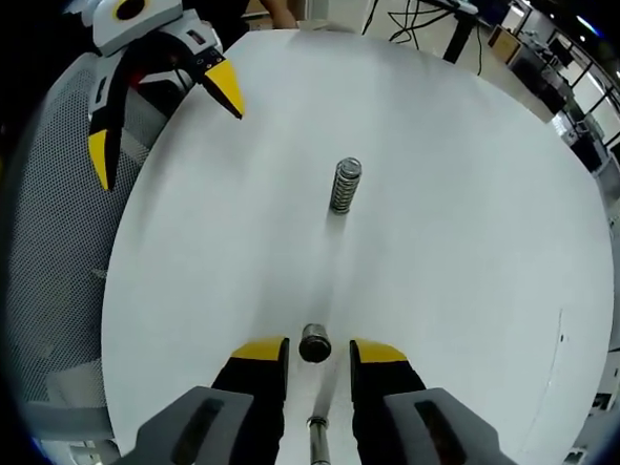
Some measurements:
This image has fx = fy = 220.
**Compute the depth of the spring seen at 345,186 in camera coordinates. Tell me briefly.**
Approximately 13.4 cm.

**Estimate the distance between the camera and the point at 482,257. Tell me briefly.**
Approximately 16.3 cm.

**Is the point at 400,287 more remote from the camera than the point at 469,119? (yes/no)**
no

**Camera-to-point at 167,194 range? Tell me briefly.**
Somewhere near 18.2 cm.

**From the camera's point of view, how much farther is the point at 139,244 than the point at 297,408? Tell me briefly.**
Just about 3.9 cm.

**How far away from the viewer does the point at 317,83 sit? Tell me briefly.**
Its depth is about 22.7 cm.

